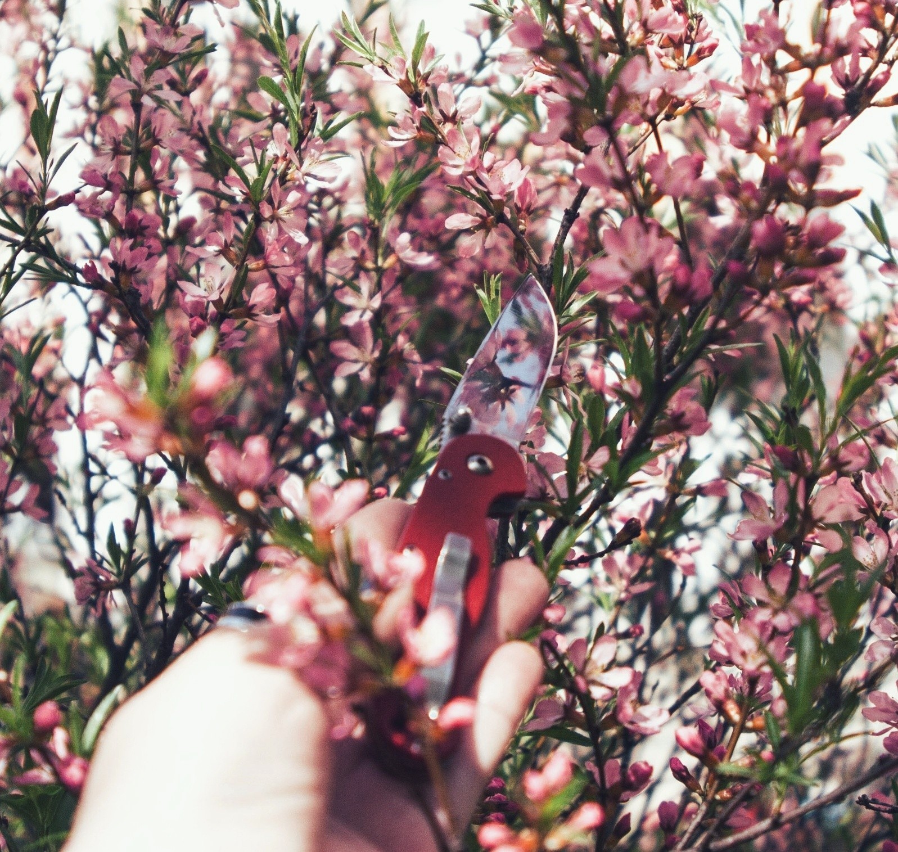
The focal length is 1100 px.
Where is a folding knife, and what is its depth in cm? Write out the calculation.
Position in the image: (474, 487)
Edges: (398, 760), (532, 275)
Apparent span = sqrt((532 - 398)^2 + (760 - 275)^2) = 503 px
True span: about 16.6 cm
Depth = focal length * true span / apparent span = 1100 * 16.6 / 503 = 36.3 cm
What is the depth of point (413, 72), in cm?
43.0
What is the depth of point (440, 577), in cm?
34.9
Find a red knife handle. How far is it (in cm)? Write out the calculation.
Position in the image: (427, 531)
Edges: (392, 771), (486, 434)
Apparent span = sqrt((486 - 392)^2 + (771 - 434)^2) = 350 px
True span: about 11.5 cm
Depth = focal length * true span / apparent span = 1100 * 11.5 / 350 = 36.1 cm
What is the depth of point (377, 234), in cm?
51.0
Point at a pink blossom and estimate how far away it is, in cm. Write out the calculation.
Position in the image: (198, 531)
Edges: (193, 486), (203, 573)
Apparent span = sqrt((203 - 193)^2 + (573 - 486)^2) = 88 px
True span: about 2.3 cm
Depth = focal length * true span / apparent span = 1100 * 2.3 / 88 = 28.8 cm
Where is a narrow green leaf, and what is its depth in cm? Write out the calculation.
Position in the image: (100, 717)
Edges: (82, 749), (120, 684)
Apparent span = sqrt((120 - 82)^2 + (749 - 684)^2) = 75 px
True span: about 2.4 cm
Depth = focal length * true span / apparent span = 1100 * 2.4 / 75 = 35.2 cm
